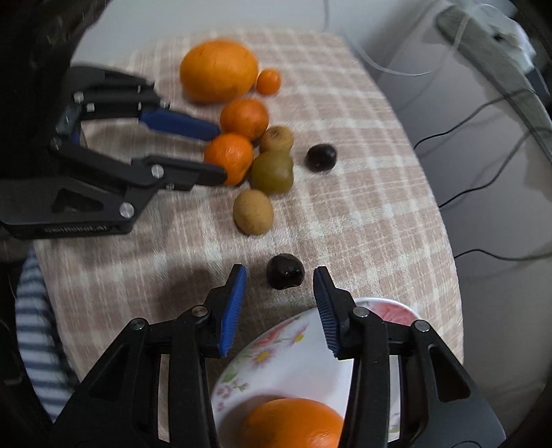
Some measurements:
width of the small dark fruit at column 284, row 270?
Approximately 2.5 cm.
